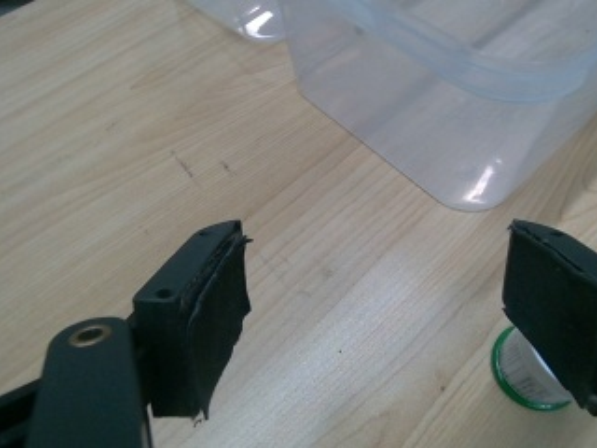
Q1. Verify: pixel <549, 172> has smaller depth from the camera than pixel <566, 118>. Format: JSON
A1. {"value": false}

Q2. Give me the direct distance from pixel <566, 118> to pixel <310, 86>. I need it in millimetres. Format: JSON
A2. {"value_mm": 155}

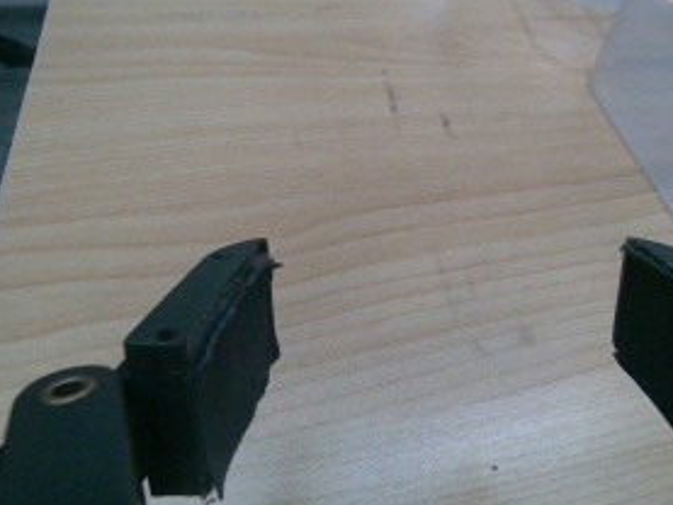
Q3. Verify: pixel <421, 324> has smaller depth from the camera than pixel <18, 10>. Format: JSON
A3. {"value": true}

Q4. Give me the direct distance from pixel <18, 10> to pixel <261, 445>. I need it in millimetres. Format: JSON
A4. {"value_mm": 1449}

